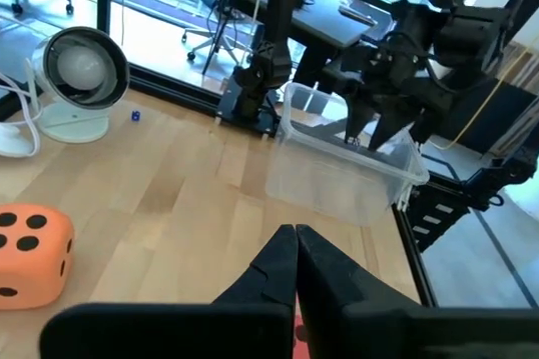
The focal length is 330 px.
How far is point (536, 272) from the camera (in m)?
2.384
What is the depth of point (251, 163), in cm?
63.8
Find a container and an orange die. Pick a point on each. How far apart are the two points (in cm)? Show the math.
Container: at (334, 178), depth ≈ 55.3 cm
Orange die: at (11, 259), depth ≈ 28.5 cm
Gap in the image plane ≈ 35.5 cm
Depth gap = 55.3 − 28.5 = 26.8 cm
Straight-line distance = √(gap in the image plane² + depth gap²) = √(35.5² + 26.8²) = 44.5 cm
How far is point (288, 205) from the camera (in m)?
0.587
